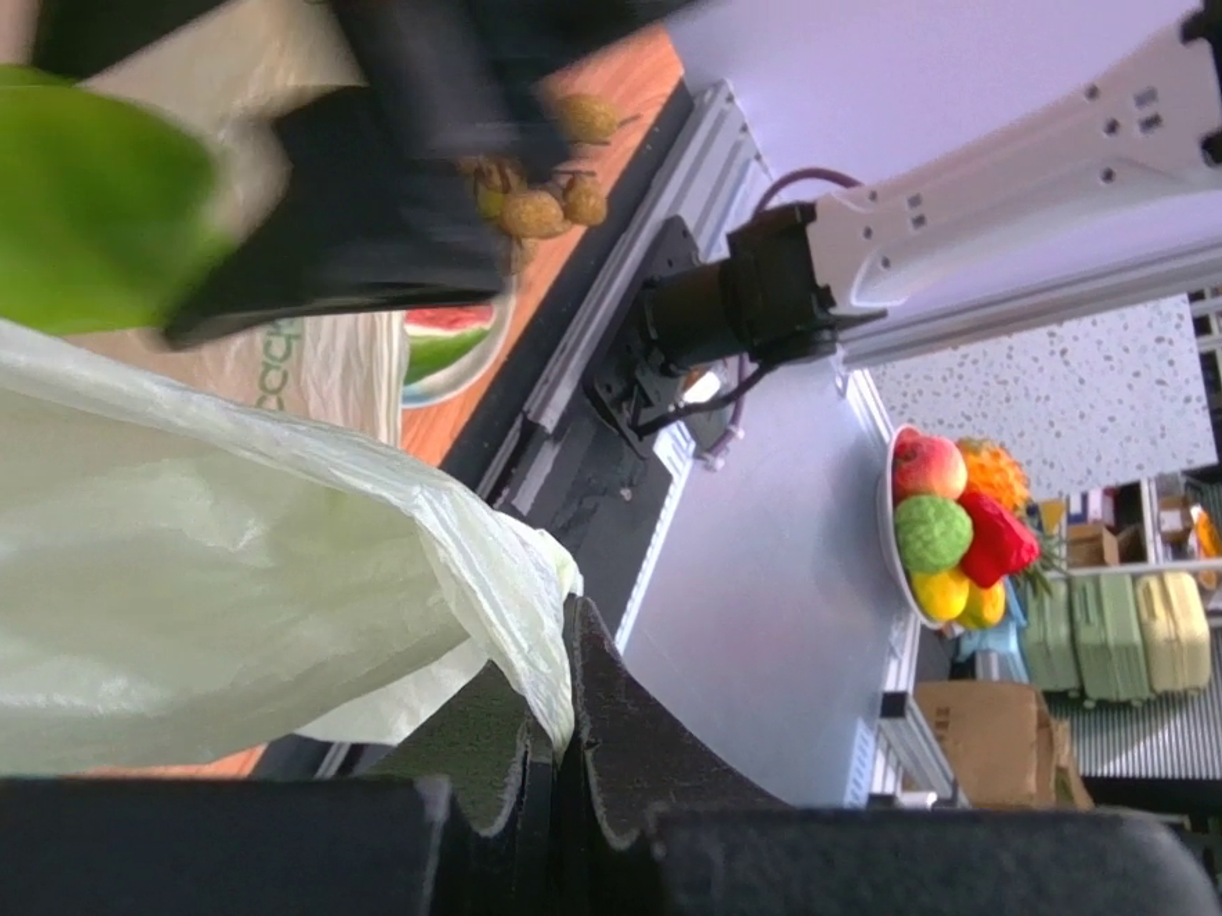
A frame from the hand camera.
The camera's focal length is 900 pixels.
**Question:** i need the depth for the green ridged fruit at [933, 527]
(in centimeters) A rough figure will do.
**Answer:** 84 centimeters.

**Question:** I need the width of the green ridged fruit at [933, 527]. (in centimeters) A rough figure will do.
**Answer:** 7 centimeters.

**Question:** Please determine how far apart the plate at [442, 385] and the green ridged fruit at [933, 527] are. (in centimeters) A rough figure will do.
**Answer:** 59 centimeters.

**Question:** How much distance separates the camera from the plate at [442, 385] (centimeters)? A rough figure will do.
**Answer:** 42 centimeters.

